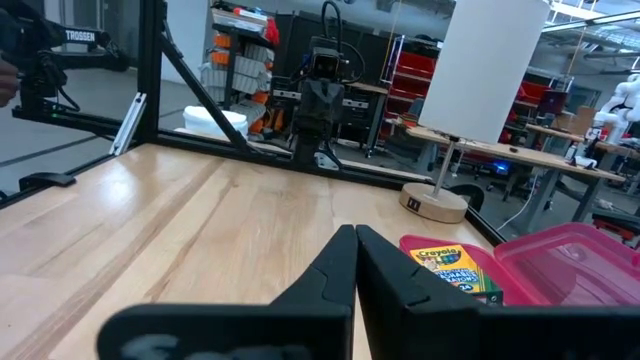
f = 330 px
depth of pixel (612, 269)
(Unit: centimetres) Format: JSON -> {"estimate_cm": 39.7}
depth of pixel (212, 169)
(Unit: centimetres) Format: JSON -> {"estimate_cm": 65.8}
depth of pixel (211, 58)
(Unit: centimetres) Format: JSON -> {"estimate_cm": 266.4}
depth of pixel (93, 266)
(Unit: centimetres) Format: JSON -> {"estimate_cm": 33.0}
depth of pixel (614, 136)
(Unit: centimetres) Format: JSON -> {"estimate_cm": 280.3}
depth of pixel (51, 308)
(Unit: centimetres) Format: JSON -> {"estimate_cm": 27.4}
